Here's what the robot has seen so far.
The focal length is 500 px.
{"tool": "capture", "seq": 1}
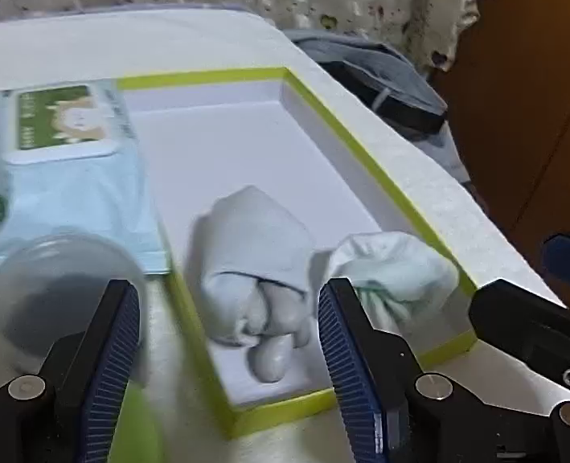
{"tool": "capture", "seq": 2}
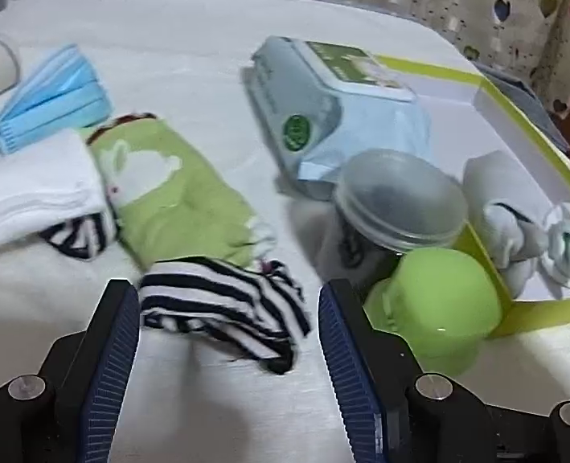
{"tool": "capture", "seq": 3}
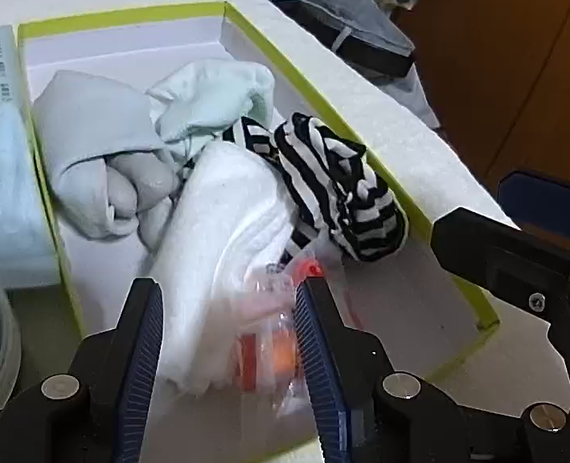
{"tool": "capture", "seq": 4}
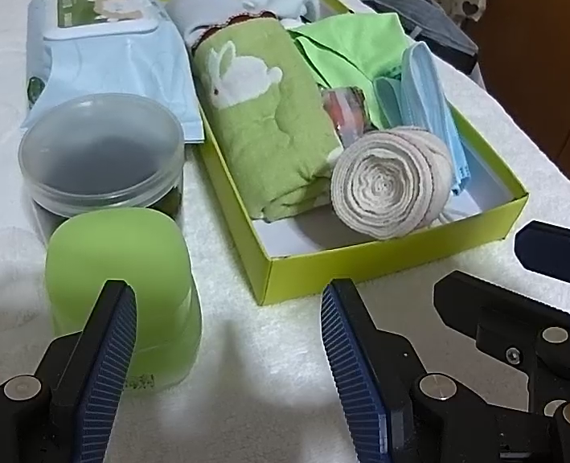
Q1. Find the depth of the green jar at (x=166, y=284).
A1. 15.1 cm.

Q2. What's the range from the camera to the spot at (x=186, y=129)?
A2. 24.2 cm.

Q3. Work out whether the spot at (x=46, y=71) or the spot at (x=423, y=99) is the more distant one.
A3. The spot at (x=423, y=99).

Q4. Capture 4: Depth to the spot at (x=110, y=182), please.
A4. 17.8 cm.

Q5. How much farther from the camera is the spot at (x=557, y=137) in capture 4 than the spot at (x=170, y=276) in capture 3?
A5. 80.3 cm.

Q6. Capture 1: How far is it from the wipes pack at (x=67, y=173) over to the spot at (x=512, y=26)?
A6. 101.6 cm.

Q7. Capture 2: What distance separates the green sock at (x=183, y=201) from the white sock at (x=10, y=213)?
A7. 8.4 cm.

